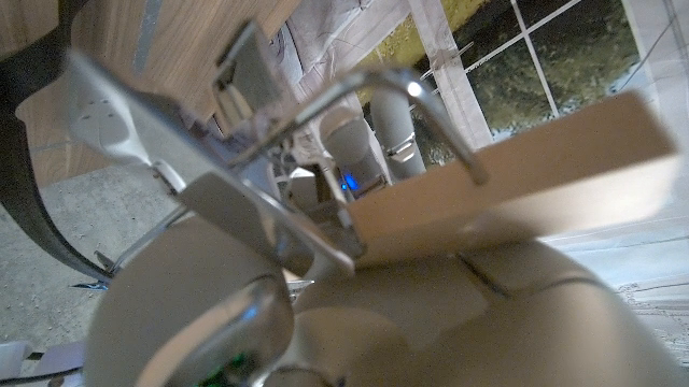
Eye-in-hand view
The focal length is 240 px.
In this picture, how far from the camera is the point at (450, 79)? [centimetres] Tell me briefly.
Its depth is about 36.9 cm.
I'd like the distance from the camera to the point at (194, 36). [centimetres] Tell me briefly.
40.2 cm, roughly.
Depth estimate for the point at (388, 57), please. [centimetres] Tell me briefly.
About 43.5 cm from the camera.
